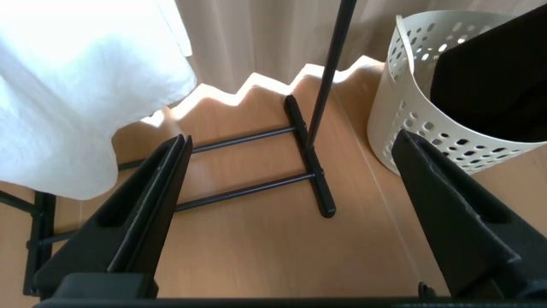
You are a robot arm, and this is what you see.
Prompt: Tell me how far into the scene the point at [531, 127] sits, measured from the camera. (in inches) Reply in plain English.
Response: Looks like 19.6 inches.

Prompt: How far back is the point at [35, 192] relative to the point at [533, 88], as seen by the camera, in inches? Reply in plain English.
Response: 10.5 inches, approximately.

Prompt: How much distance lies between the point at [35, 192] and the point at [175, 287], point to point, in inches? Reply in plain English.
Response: Roughly 18.6 inches in a straight line.

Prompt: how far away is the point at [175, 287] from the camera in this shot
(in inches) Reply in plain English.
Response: Close to 27.1 inches.

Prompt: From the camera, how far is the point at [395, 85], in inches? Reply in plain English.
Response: 23.6 inches, roughly.

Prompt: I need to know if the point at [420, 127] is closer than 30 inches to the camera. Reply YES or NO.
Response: YES

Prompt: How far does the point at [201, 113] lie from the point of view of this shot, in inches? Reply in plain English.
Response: 36.7 inches or so.

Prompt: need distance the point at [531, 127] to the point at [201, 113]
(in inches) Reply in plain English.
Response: That's roughly 32.7 inches.

